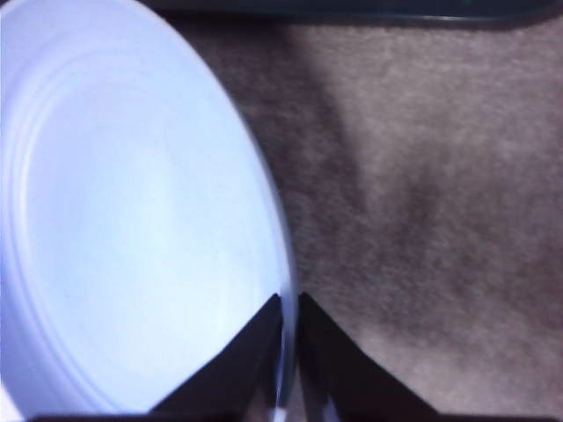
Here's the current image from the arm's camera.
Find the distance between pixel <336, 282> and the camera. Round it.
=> 12 cm.
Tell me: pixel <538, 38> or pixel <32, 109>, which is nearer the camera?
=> Pixel <538, 38>.
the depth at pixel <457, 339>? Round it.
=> 11 cm.
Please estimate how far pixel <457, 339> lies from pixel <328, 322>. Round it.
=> 4 cm.
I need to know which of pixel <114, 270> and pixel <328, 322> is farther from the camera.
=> Pixel <114, 270>.
